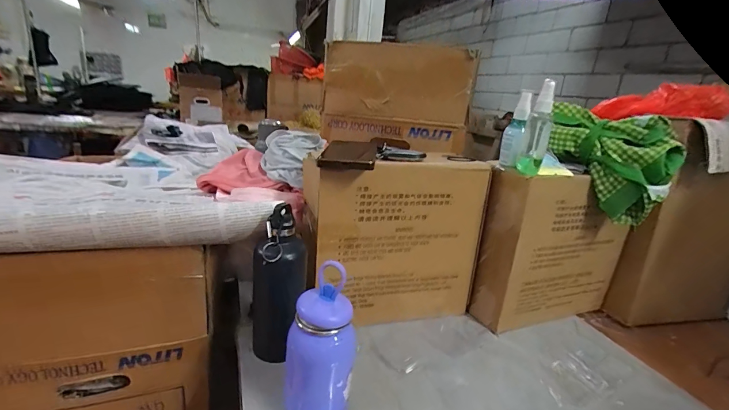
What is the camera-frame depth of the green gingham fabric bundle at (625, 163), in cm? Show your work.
Edge pixels: (549, 150), (686, 150)
Physical size parallel to the image plane ≈ 22.4 cm
Size in the image = 686 − 549 = 137 px
Focal length ≈ 370 px
Distance from the camera = focal length × physical size ÷ size in the image = 370 × 22.4 ÷ 137 = 60.5 cm
